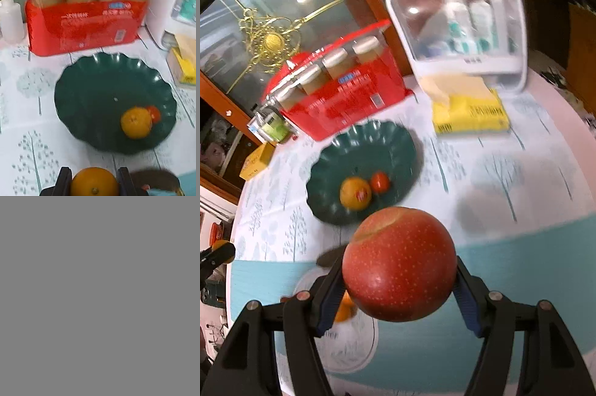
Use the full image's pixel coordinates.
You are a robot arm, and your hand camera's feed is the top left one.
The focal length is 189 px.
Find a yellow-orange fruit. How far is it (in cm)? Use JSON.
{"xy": [135, 122], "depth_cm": 30.1}
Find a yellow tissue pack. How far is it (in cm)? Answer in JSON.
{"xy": [195, 65], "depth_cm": 37.2}
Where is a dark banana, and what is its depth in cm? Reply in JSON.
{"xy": [156, 177], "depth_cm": 27.8}
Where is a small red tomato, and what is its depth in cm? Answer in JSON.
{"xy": [154, 113], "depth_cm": 33.4}
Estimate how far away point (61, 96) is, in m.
0.345
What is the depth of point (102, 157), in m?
0.318
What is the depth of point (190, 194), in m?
0.295
